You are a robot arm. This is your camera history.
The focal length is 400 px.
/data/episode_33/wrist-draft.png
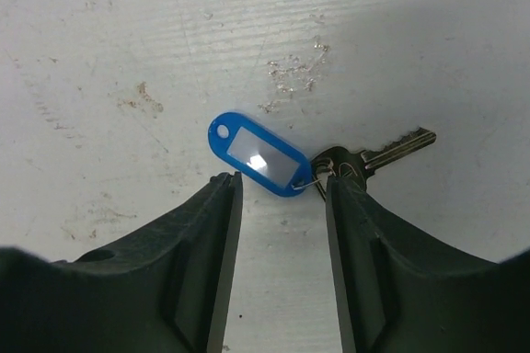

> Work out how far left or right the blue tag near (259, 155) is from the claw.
left 11 millimeters
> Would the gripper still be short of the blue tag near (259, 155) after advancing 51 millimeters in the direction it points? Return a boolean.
false
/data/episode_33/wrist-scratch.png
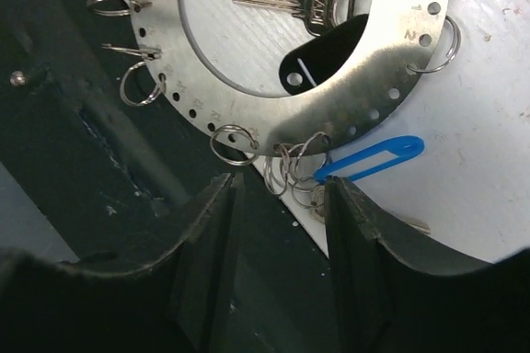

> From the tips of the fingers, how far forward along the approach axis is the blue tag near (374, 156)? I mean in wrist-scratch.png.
roughly 20 millimeters
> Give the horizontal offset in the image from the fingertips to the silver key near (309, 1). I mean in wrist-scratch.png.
right 11 millimeters
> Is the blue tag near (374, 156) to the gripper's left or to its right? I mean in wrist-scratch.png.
right
